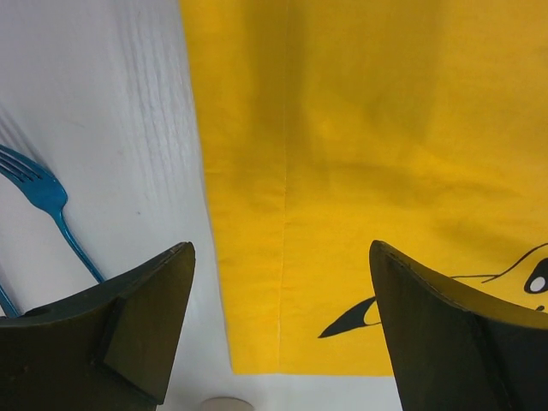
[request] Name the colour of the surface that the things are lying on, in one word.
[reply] White
[request] what's the real distance the point located at (x=51, y=205) to the point at (x=113, y=180)
(Unit: centimeters) Leave out the unit.
[reply] 4.6
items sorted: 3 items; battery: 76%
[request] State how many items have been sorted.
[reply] 3 items have been sorted.
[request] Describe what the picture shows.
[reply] A yellow cloth or paper with a black printed design lies on a white surface beside a shiny blue fork, with two dark gripper fingers in the foreground.
